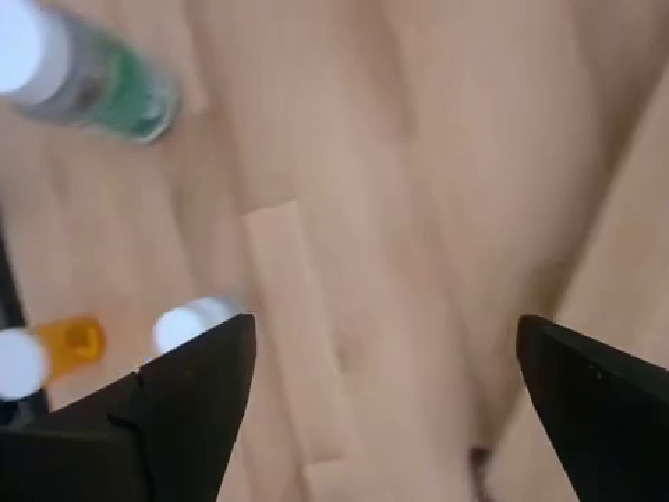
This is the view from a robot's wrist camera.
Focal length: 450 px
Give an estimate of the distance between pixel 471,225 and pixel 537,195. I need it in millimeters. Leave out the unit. 46
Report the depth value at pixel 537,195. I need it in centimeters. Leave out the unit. 28.9
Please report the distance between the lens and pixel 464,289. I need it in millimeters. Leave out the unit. 301
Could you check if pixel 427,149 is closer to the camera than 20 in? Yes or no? Yes.
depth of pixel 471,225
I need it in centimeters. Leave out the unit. 29.8
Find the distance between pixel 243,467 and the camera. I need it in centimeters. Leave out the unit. 33.7
